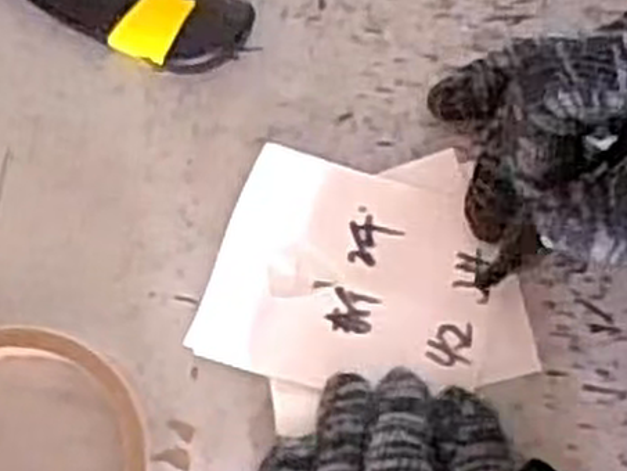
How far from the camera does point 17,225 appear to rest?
0.402m

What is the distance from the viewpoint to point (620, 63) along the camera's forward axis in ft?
1.065

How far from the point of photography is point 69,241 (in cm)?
40.1

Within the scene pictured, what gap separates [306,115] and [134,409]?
0.124 meters

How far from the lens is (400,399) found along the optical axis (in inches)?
14.06

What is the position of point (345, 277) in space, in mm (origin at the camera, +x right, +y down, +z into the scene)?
(11, 15, 390)

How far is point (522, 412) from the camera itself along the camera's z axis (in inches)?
14.97

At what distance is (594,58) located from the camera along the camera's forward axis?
32.7 centimetres

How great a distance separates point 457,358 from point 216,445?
0.287 feet

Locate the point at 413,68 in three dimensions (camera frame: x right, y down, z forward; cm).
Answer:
(3.7, -6.2, 41.3)

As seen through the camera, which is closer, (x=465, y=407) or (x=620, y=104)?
(x=620, y=104)

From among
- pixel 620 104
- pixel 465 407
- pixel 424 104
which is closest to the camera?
pixel 620 104

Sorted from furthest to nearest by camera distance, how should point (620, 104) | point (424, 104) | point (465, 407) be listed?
point (424, 104)
point (465, 407)
point (620, 104)

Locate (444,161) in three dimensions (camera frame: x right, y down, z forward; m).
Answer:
(0.047, -0.027, 0.397)

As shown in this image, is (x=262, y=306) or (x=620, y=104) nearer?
(x=620, y=104)

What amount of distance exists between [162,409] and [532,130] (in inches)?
6.19

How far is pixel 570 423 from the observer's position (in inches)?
14.92

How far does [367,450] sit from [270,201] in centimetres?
9.5

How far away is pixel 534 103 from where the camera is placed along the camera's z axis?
1.077ft

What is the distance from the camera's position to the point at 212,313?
1.243 feet

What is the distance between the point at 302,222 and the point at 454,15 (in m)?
0.103

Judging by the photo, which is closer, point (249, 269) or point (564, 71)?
point (564, 71)
